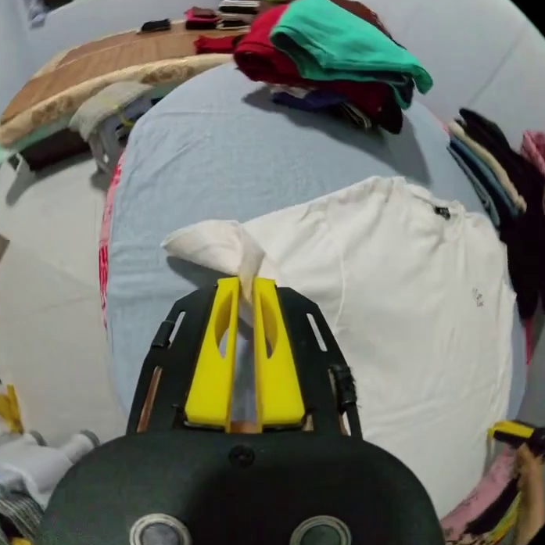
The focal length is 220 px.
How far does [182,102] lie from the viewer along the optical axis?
34.2 cm

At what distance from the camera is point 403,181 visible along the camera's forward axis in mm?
396

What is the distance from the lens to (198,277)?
0.798ft

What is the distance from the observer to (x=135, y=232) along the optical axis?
239 mm

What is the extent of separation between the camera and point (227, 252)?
0.215 meters

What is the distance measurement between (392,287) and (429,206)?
0.249m

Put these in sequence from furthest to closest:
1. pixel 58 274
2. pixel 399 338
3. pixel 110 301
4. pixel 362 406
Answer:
pixel 58 274 → pixel 399 338 → pixel 362 406 → pixel 110 301

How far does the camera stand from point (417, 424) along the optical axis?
0.253 m

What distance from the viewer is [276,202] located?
30.6cm

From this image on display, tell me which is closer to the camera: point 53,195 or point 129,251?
point 129,251

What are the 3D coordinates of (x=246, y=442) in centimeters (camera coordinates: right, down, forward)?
(-0.5, 4.4, 4.6)

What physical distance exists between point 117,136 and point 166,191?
3.438ft

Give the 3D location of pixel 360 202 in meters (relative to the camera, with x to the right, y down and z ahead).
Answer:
(0.145, -0.113, 0.340)

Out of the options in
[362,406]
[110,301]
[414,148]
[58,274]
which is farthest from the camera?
[58,274]

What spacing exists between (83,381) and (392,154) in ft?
5.024

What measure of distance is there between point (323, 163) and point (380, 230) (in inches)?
5.91

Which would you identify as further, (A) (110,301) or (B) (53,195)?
(B) (53,195)

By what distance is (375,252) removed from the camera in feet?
1.040

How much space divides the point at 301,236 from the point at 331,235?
0.045 metres

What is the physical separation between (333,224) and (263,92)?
366 millimetres

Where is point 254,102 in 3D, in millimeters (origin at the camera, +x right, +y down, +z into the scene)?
(-26, -356, 384)

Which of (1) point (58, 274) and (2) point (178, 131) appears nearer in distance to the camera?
(2) point (178, 131)

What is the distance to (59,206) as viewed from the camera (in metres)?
0.987
